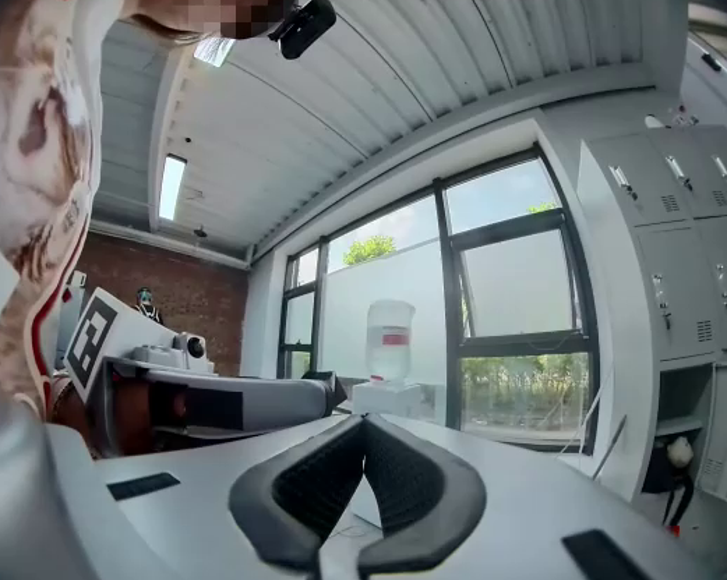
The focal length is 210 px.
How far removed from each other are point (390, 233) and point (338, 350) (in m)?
1.40

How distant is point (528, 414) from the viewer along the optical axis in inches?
40.54

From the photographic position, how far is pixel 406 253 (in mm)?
1977

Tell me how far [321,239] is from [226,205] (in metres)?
1.41

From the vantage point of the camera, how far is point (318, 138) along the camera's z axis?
1768mm

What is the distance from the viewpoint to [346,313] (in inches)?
91.76

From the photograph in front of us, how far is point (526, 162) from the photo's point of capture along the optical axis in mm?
1373

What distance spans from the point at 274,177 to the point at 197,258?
2202mm

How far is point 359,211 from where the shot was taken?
2.38 meters

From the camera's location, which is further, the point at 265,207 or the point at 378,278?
the point at 265,207

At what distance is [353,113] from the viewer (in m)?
1.54

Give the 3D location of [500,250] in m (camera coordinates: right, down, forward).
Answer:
(1.050, -0.323, 1.441)

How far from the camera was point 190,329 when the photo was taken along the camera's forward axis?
2.89 m

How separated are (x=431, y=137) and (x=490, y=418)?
225.5 cm

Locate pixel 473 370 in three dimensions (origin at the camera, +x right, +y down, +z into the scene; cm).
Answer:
(81.0, 58.1, 135.7)

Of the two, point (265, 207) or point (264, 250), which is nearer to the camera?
point (265, 207)

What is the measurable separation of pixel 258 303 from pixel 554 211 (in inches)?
149.95

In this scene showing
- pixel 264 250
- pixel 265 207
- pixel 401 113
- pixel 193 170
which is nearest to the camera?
pixel 401 113

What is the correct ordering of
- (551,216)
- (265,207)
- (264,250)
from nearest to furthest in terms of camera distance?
(551,216) → (265,207) → (264,250)

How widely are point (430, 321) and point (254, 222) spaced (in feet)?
9.52

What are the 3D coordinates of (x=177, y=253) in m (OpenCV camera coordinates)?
(-3.117, -0.676, 2.886)

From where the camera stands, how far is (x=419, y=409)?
3.509 ft

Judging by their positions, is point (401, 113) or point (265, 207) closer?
point (401, 113)
